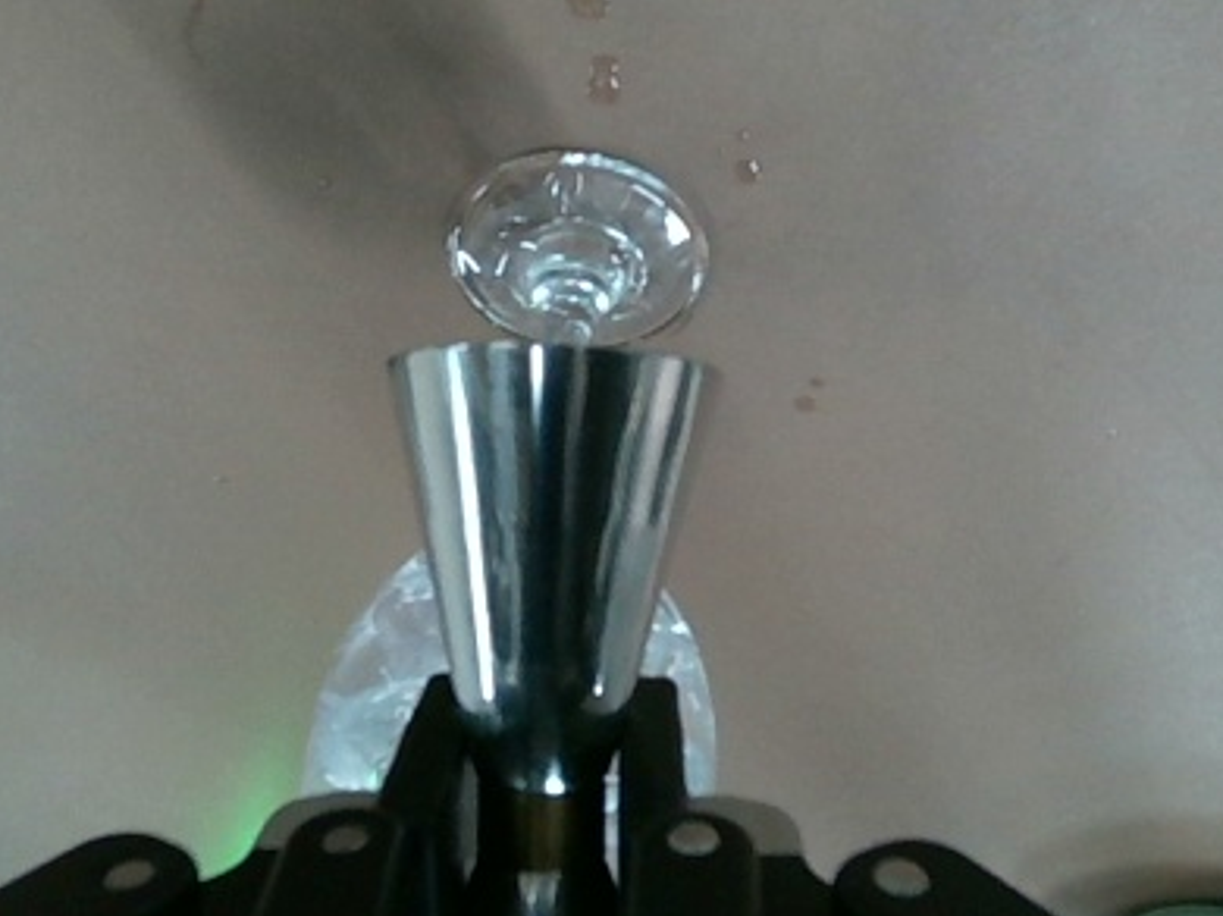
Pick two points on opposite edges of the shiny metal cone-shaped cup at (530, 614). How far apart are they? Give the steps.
True size ≈ 5.0 cm
Edges: (518, 788), (550, 347)
Size in pixels = √((550 − 518)² + (788 − 347)²) = 442 px
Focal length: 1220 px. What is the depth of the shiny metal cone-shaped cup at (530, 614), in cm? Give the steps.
Depth = focal length × true size ÷ size in pixels = 1220 × 5.0 ÷ 442 = 13.8 cm
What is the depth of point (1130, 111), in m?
0.28
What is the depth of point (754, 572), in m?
0.43
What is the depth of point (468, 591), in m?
0.14
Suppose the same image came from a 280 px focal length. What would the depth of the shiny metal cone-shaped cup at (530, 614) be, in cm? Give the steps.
Depth = focal length × true size ÷ size in pixels = 280 × 5.0 ÷ 442 = 3.2 cm
